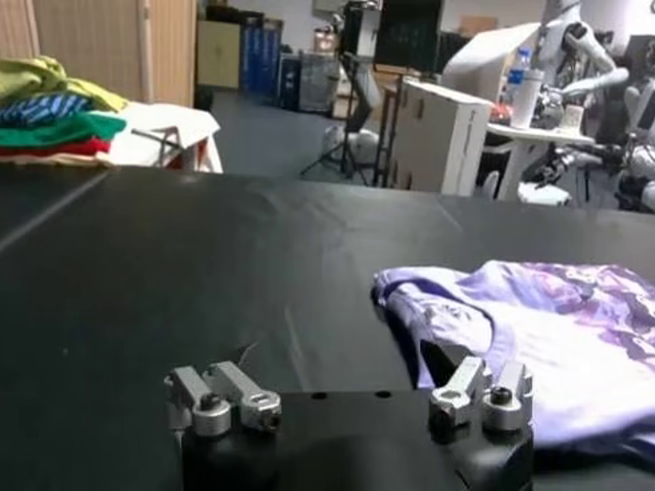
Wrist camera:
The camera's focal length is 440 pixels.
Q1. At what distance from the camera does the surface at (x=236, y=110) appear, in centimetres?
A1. 575.6 centimetres.

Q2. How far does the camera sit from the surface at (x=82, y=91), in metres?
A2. Close to 0.759 metres.

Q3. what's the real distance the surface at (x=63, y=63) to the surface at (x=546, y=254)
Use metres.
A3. The distance is about 2.237 metres.

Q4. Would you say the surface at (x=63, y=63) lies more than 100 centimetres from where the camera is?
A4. Yes.

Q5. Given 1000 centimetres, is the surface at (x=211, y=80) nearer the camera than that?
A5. Yes.

